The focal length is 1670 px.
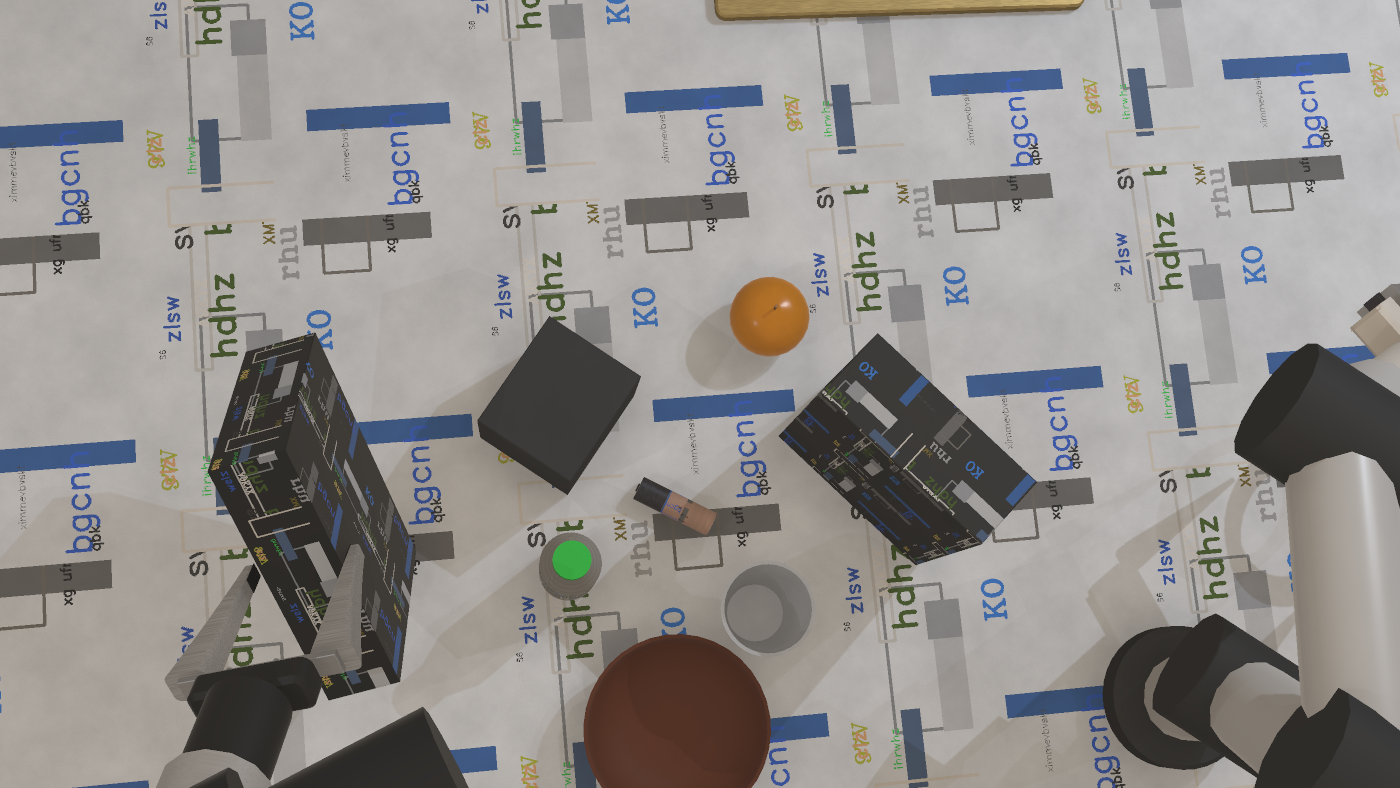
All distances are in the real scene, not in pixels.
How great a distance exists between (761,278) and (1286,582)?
53.8cm

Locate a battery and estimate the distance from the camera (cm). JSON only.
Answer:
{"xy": [674, 506], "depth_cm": 141.4}

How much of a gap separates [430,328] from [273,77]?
263 mm

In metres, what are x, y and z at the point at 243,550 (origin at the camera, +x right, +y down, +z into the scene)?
(-0.380, 0.130, 1.392)

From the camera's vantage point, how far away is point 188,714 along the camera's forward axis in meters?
1.365

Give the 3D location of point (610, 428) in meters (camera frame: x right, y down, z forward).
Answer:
(-0.075, 0.029, 1.410)

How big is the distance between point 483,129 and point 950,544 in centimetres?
54.9

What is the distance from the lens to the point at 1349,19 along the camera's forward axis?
1.579 metres

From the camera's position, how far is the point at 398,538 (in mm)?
1347

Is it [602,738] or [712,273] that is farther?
[712,273]

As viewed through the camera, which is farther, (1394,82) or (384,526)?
(1394,82)

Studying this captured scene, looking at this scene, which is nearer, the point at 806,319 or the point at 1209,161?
the point at 806,319

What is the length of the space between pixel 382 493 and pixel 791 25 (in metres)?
0.566

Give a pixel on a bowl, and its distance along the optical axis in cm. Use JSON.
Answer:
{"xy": [677, 718], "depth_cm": 140.0}

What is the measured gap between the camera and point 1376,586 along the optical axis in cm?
105.7

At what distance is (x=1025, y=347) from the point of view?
4.892 feet

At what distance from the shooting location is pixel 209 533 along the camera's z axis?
139.1 cm

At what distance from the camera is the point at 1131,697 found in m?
1.411

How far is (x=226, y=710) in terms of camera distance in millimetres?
1050
